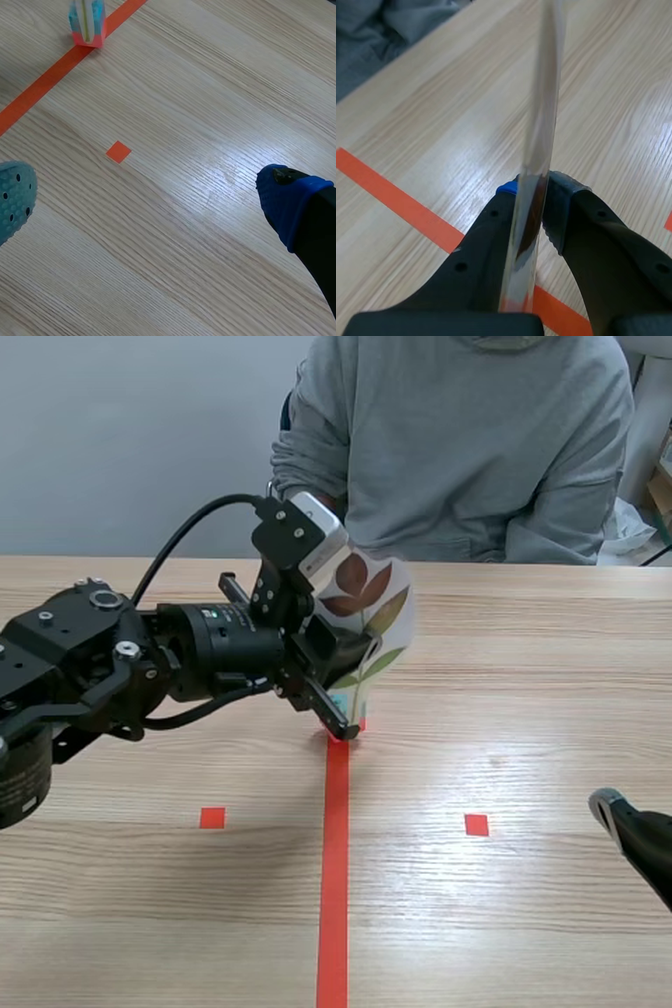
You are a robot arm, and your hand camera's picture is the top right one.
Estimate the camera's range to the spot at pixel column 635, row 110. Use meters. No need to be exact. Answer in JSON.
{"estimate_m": 0.29}

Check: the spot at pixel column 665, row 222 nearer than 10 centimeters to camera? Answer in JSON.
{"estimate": false}

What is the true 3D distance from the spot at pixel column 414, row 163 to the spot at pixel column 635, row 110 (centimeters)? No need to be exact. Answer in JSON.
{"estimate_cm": 25}

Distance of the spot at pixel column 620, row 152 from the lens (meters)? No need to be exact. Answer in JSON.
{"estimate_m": 0.27}

